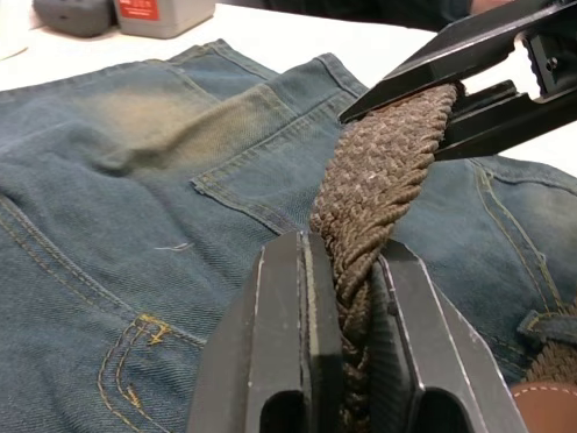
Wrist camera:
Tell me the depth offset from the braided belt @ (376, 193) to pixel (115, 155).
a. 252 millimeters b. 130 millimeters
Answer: a.
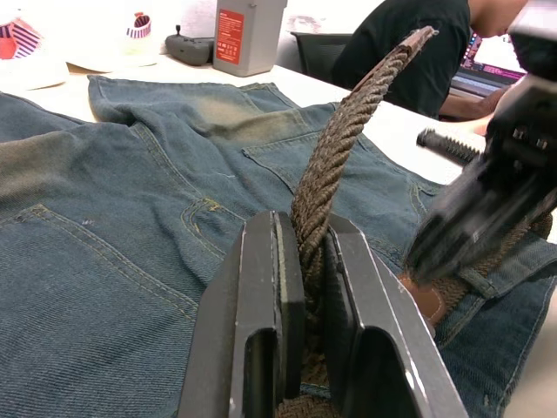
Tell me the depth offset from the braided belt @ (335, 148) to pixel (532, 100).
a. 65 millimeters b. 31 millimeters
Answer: a.
